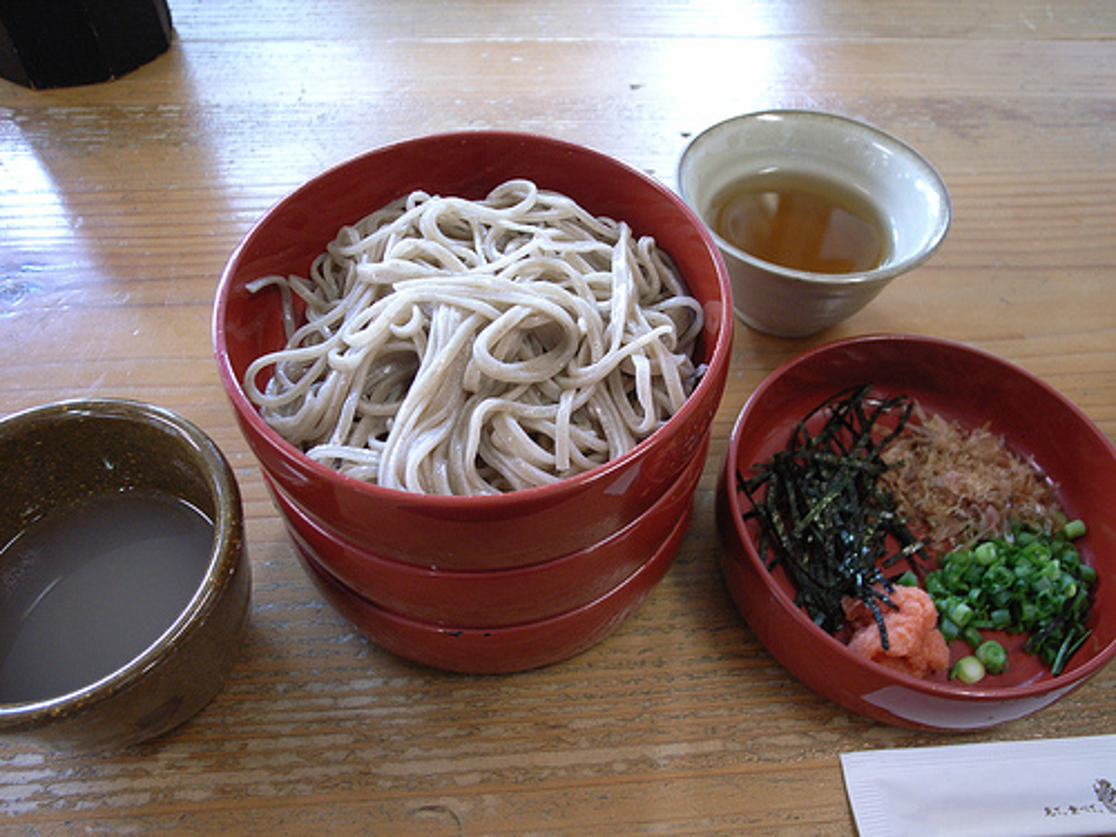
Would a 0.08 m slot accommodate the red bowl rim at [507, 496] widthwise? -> No.
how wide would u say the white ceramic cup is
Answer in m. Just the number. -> 0.090
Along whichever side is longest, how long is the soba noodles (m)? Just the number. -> 0.115
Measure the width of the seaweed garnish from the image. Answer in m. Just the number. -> 0.042
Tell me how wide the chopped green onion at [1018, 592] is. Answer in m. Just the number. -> 0.044
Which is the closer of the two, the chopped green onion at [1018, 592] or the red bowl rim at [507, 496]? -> red bowl rim
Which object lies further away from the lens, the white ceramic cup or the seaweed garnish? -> white ceramic cup
